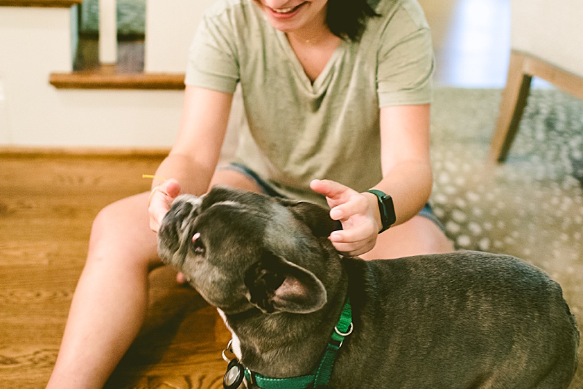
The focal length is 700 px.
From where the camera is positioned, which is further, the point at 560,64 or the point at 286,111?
the point at 560,64

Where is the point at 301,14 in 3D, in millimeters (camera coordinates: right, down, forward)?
(18, -312, 1199)

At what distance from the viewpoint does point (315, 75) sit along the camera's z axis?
142cm

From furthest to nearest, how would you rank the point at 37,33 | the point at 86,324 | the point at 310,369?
1. the point at 37,33
2. the point at 86,324
3. the point at 310,369

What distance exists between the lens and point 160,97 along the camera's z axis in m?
2.16

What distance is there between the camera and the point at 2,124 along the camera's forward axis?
6.99ft

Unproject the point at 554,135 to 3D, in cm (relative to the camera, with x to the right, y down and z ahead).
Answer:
(96, -22, 257)

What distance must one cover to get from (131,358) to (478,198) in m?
1.18

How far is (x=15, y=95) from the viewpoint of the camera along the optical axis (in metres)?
2.09

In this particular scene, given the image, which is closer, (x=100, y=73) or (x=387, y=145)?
(x=387, y=145)

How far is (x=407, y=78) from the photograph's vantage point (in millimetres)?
1344

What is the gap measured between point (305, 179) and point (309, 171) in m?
0.03

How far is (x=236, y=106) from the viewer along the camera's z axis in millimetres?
2478

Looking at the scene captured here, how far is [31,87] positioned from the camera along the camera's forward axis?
6.84 ft

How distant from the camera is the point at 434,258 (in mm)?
1104

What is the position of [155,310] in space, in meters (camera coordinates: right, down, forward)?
(-0.31, 0.26, 1.61)

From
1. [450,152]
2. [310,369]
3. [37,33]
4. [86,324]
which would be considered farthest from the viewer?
[450,152]

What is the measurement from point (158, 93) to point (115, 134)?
0.66 ft

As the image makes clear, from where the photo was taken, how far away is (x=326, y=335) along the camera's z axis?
3.34 ft

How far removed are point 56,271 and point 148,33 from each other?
79cm

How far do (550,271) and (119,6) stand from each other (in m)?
1.65

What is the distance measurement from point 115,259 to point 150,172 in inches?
28.7

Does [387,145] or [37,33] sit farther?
[37,33]
